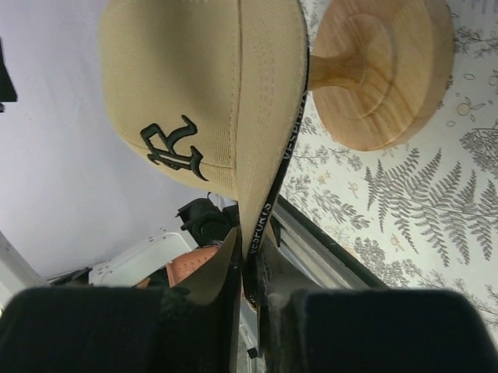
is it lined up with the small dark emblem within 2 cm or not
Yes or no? No
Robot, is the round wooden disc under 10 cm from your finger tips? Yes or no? No
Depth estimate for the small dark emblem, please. 17.8 cm
